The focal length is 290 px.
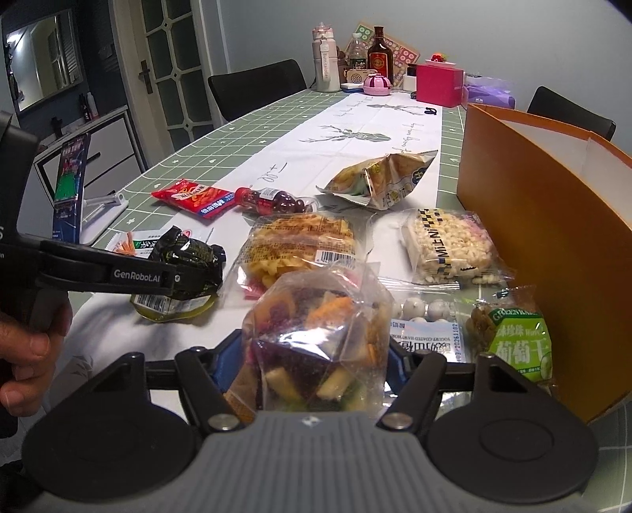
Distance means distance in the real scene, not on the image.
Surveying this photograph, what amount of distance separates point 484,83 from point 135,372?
960 millimetres

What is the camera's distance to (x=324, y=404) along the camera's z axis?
9.8 centimetres

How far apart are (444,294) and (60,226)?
1.496ft

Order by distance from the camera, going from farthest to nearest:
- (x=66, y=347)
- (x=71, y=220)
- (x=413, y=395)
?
(x=71, y=220) → (x=66, y=347) → (x=413, y=395)

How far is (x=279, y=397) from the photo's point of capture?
0.101m

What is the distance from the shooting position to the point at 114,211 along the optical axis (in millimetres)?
369

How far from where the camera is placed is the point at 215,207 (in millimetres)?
328

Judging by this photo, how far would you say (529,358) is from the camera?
0.134 metres

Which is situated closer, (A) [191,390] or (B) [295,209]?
(A) [191,390]

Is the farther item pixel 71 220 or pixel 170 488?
pixel 71 220

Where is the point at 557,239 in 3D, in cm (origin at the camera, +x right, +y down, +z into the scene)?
(15.8, -1.8, 14.2)

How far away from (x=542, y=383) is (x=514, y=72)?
1139mm

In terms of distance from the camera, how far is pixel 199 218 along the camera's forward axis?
1.083 ft

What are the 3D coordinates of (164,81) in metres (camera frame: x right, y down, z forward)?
(-0.933, -1.175, 1.431)

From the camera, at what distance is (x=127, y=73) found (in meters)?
1.322

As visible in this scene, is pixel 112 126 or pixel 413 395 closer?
pixel 413 395

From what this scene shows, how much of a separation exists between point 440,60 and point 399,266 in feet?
2.579

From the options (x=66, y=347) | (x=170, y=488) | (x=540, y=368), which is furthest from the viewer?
(x=66, y=347)

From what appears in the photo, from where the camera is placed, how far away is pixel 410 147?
0.440 metres

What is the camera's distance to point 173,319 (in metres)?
0.215

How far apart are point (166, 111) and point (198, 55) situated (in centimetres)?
50.4

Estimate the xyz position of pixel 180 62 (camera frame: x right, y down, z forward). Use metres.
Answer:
(-0.773, -1.203, 1.301)

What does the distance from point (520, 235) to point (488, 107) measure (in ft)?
0.533
